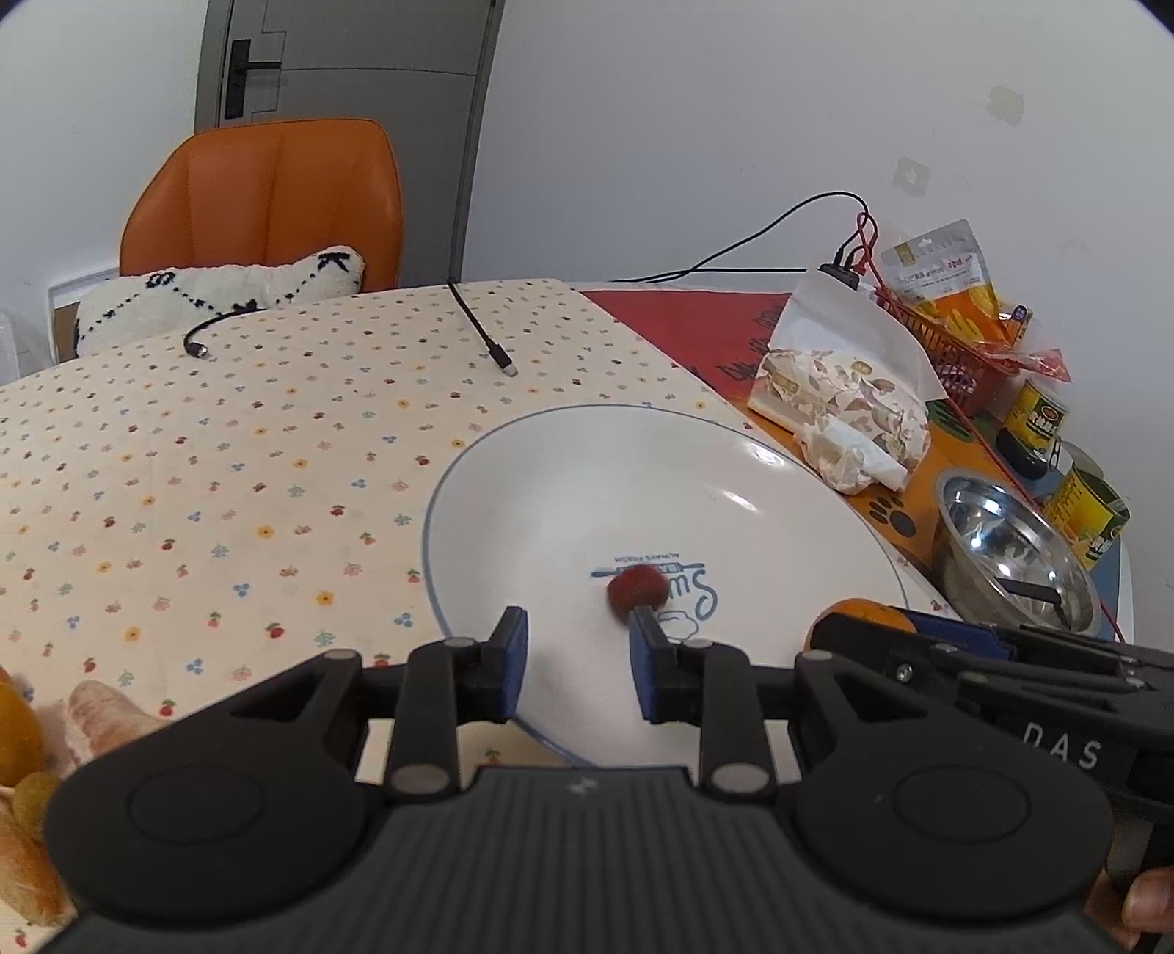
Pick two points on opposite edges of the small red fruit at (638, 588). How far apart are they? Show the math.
Physical size ≈ 2.6 cm
Opposite edges: (608, 602), (666, 577)
Apparent size = √((666 − 608)² + (602 − 577)²) = 63 px
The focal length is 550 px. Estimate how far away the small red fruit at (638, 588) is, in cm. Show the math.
Distance from the camera = focal length × physical size ÷ apparent size = 550 × 2.6 ÷ 63 = 22.7 cm
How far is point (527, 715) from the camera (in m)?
0.150
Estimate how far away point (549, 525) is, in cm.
25.2
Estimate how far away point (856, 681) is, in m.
0.086
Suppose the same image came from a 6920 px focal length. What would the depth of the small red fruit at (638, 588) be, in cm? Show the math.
Distance from the camera = focal length × physical size ÷ apparent size = 6920 × 2.6 ÷ 63 = 285.6 cm
